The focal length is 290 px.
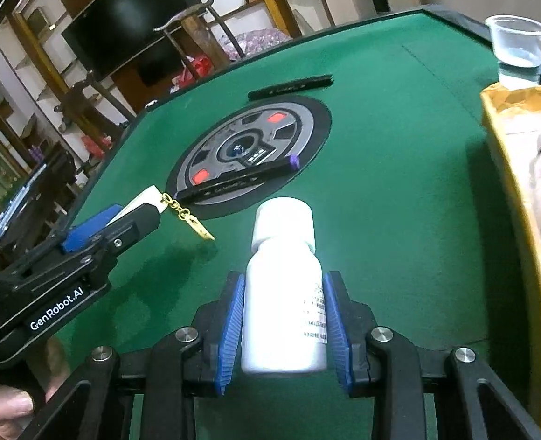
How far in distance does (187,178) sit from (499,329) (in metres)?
0.353

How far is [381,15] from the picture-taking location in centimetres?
50.5

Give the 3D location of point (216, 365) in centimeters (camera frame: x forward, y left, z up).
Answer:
(6.9, 1.5, -3.9)

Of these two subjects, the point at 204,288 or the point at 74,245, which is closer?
the point at 74,245

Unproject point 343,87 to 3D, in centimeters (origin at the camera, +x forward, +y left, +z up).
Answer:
(34.8, -9.7, 17.6)

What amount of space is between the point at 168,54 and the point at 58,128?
1358mm

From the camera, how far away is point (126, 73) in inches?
75.83

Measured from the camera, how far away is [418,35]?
38.0cm

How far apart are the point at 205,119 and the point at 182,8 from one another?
1.797 metres

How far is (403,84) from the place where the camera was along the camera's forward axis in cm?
29.7

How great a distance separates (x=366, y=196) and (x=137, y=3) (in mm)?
2264

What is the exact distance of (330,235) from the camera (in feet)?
0.681

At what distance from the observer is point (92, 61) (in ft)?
5.812

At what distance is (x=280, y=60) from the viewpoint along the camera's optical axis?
0.533 m

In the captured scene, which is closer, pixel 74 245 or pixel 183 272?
pixel 74 245

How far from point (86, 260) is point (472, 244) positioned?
0.221 meters

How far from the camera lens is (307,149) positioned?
0.286 metres

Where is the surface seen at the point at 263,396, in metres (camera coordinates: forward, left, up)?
(0.149, 0.005, -0.106)

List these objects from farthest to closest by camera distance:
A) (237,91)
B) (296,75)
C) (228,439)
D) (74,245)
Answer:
1. (237,91)
2. (296,75)
3. (74,245)
4. (228,439)

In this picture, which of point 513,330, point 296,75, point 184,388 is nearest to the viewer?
point 184,388

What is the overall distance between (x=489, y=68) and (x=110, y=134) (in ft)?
4.336

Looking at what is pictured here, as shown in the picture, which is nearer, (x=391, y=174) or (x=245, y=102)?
(x=391, y=174)

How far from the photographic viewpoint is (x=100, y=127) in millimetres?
1053
